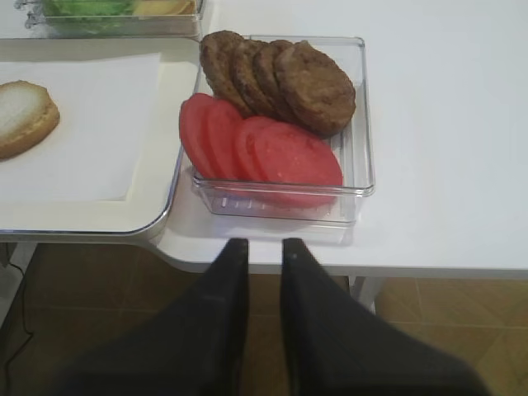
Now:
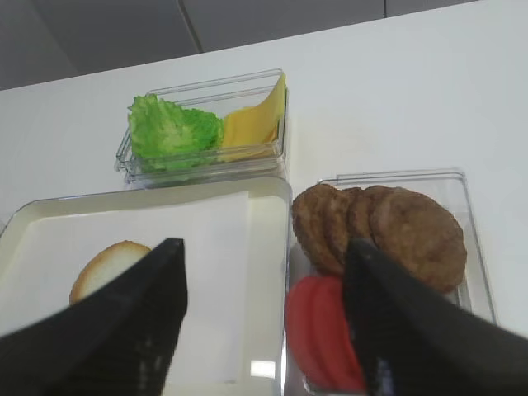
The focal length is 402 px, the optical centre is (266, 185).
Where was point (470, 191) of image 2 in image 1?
[367, 72]
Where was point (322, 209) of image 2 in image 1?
[231, 51]
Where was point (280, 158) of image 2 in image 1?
[196, 18]
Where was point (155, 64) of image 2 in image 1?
out of view
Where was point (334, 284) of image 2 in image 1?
[233, 111]
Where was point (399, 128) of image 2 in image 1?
[315, 21]
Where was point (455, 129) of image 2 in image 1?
[363, 26]
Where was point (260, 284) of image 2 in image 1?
[162, 129]
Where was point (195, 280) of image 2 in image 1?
[94, 122]
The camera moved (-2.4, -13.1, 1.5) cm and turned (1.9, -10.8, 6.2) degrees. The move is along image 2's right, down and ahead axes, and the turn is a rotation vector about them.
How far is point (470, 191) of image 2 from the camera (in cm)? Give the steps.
Same point in image 1: (367, 72)
Lens distortion: small
Without the rotation = (367, 72) rotated by (-1.9, 10.8, -6.2) degrees = (438, 64)
Disparity in y = 64 − 191 = -127 px
Pixels from centre = 64 − 185 = -121 px
Depth = (focal length × move down − pixels from centre × move ahead) ÷ disparity = (402 × (-13.1) − (-121) × 1.5) ÷ (-127) = (-5266.2 − (-181.5)) ÷ (-127) = -5084.7 ÷ (-127) = 40.0 cm
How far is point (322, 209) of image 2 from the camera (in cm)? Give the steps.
Same point in image 1: (231, 51)
Lens distortion: small
Without the rotation = (231, 51) rotated by (-1.9, 10.8, -6.2) degrees = (293, 66)
Disparity in y = 66 − 209 = -143 px
Pixels from centre = 66 − 185 = -119 px
Depth = (focal length × move down − pixels from centre × move ahead) ÷ disparity = (402 × (-13.1) − (-119) × 1.5) ÷ (-143) = (-5266.2 − (-178.5)) ÷ (-143) = -5087.7 ÷ (-143) = 35.6 cm
